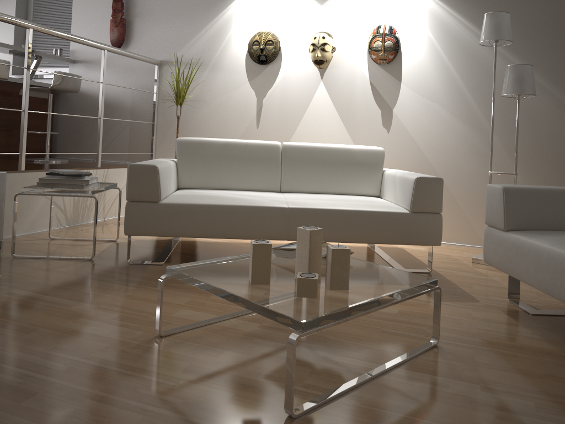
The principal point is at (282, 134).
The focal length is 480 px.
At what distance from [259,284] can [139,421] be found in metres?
0.53

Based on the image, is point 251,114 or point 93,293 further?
point 251,114

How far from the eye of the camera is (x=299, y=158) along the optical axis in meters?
3.33

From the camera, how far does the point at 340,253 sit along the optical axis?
5.24ft

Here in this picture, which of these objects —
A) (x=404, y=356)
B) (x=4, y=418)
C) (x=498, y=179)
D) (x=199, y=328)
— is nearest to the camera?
(x=4, y=418)

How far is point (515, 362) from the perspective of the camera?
169 cm

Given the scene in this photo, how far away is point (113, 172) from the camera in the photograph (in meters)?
4.23

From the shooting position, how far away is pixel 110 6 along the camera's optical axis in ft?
16.7

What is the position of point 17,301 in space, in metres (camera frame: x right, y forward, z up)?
(-1.13, 2.05, -0.71)

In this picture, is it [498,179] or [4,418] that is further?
[498,179]

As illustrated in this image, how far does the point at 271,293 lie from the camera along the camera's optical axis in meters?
1.53

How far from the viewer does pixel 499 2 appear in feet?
12.3

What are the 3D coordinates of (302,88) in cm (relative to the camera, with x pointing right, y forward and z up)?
(18, 429, 41)

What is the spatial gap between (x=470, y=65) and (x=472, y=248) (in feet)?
4.64

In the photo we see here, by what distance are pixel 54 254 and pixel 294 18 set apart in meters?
2.71

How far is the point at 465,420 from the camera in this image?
4.29 ft

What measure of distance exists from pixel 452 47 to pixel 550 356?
103 inches

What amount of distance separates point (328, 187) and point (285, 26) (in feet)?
5.71

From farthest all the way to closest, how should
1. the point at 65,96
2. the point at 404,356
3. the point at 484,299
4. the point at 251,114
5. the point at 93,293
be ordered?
the point at 65,96
the point at 251,114
the point at 484,299
the point at 93,293
the point at 404,356

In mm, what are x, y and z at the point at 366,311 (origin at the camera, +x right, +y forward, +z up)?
(259, 1489, -545)

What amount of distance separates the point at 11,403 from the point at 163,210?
1.37m

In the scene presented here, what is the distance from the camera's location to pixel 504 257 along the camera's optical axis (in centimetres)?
218
